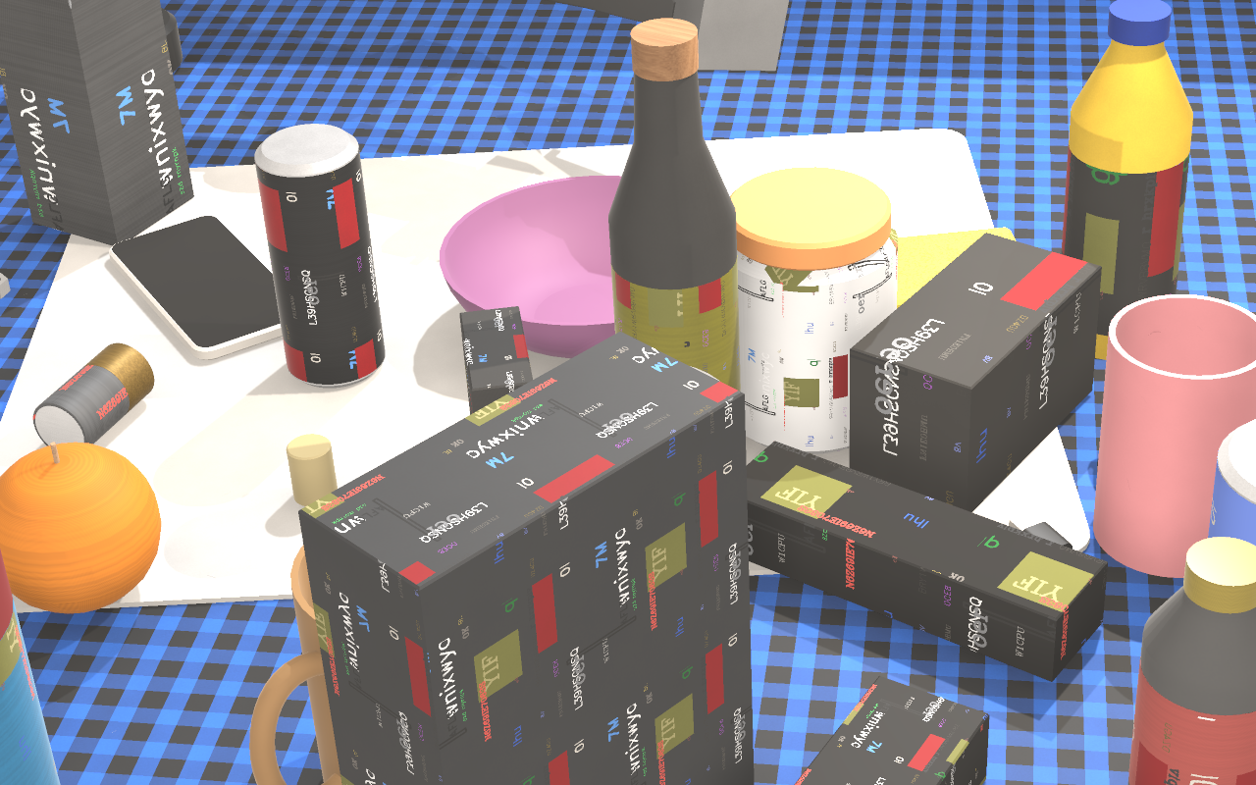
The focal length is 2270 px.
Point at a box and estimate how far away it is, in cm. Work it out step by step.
Position in the image: (973, 370)
Edge pixels: (867, 473), (1081, 260)
Span in the image = √((1081 − 867)² + (473 − 260)²) = 302 px
Actual span ≈ 15.4 cm
Depth = focal length × actual span ÷ span in the image = 2270 × 15.4 ÷ 302 = 115.8 cm
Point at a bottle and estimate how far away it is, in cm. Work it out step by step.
Position in the image: (674, 215)
Edge pixels: (612, 207), (732, 203)
Span in the image = √((732 − 612)² + (207 − 203)²) = 120 px
Actual span ≈ 5.6 cm
Depth = focal length × actual span ÷ span in the image = 2270 × 5.6 ÷ 120 = 105.9 cm
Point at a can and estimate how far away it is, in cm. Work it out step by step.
Position in the image: (321, 254)
Edge pixels: (303, 124), (337, 387)
Span in the image = √((337 − 303)² + (387 − 124)²) = 265 px
Actual span ≈ 14.0 cm
Depth = focal length × actual span ÷ span in the image = 2270 × 14.0 ÷ 265 = 119.9 cm
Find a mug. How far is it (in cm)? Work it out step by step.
Position in the image: (1169, 424)
Edge pixels: (1165, 576), (1188, 295)
Span in the image = √((1188 − 1165)² + (576 − 295)²) = 282 px
Actual span ≈ 12.9 cm
Depth = focal length × actual span ÷ span in the image = 2270 × 12.9 ÷ 282 = 103.8 cm
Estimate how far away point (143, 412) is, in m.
1.196
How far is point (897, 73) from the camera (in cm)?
149.7
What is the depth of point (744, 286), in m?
1.090
